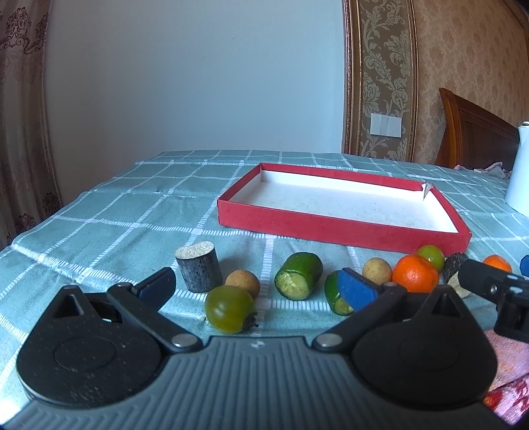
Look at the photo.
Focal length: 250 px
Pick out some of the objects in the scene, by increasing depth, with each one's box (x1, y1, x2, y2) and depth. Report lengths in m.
- green cucumber piece: [324, 271, 354, 316]; 0.166 m
- black cylindrical vegetable piece: [442, 252, 468, 283]; 0.178 m
- green cucumber piece: [274, 252, 323, 301]; 0.182 m
- black cylindrical vegetable piece: [175, 241, 223, 293]; 0.190 m
- green lime: [416, 245, 445, 273]; 0.192 m
- red white box lid: [218, 163, 471, 255]; 0.349 m
- white wall switch: [370, 113, 402, 137]; 0.894 m

